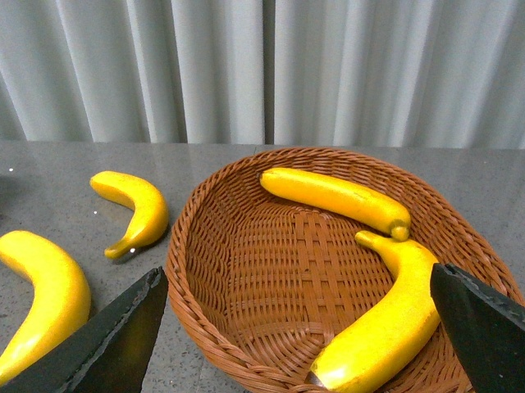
### If the photo were rotated a quarter turn clockwise, would the yellow banana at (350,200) end up nearer the top or bottom?
bottom

### Were the yellow banana dragged directly toward the gripper, would it drift left or right in this view?
left

